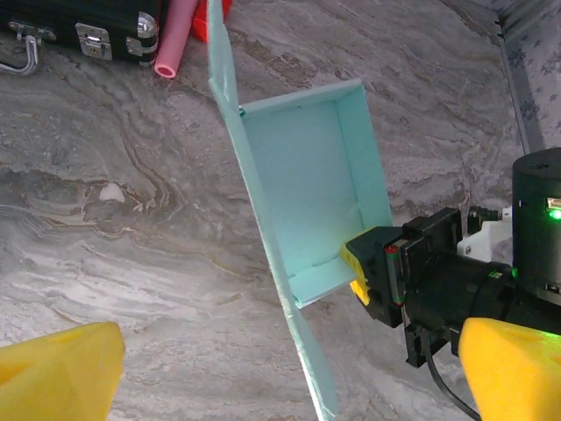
Q: how far are the fingertips from the red block?
roughly 0.385 metres
Q: how far are the fingertips from the handle?
roughly 0.362 metres
Q: how far are the fingertips from the pink microphone?
roughly 0.349 metres
